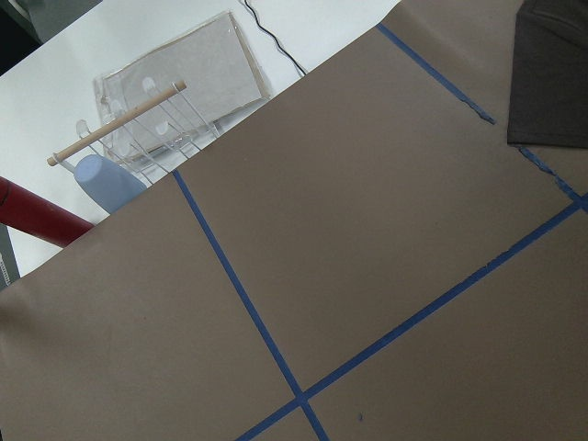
### How much distance separates the camera from the surface at (527,297)? No need to be exact. Spell it out.
forty-eight centimetres

### Can you see whether the surface at (554,326) or the surface at (174,237) is farther from the camera?
the surface at (174,237)

### what's the real distance the surface at (554,326) to the surface at (265,367)
No need to be exact. Spell it out.
thirty-three centimetres

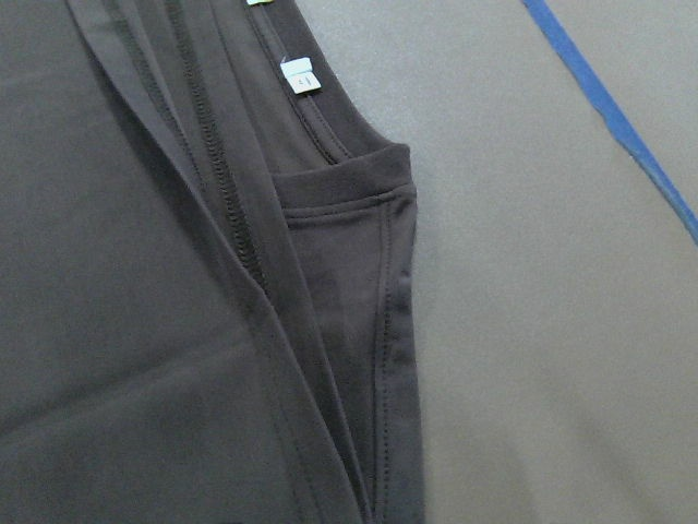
### How much distance separates the camera from the surface at (406,478)? No need to be exact. Spell it out.
seventeen centimetres

### what's the real distance the surface at (406,478) to the surface at (48,180)
No need to be exact. Spell it out.
nineteen centimetres

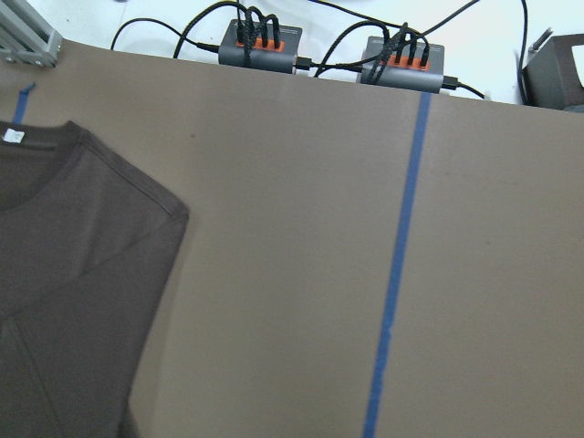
### How much distance separates the camera from the surface at (243,82)? No need to be exact. Spell it out.
forty-two centimetres

### what's the real distance the surface at (412,85) to the surface at (351,328)
No need to be exact. Spell it out.
twenty-nine centimetres

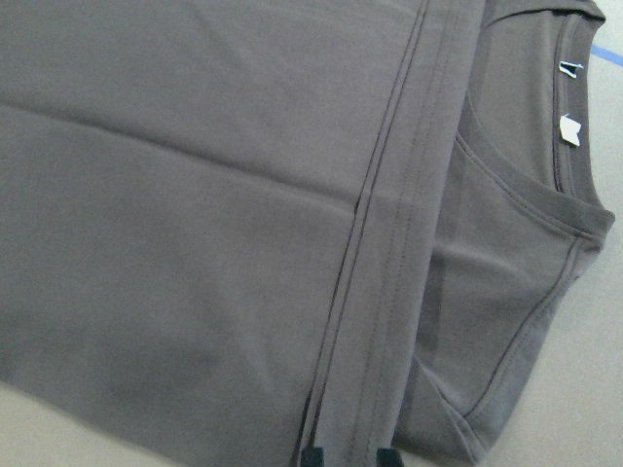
### How much distance separates the camera from the surface at (342,286)? No need to be exact. Spell it out.
twenty-one centimetres

### what's the real distance the surface at (201,382) to the surface at (464,171)
No need to be exact. Spell it out.
seventeen centimetres

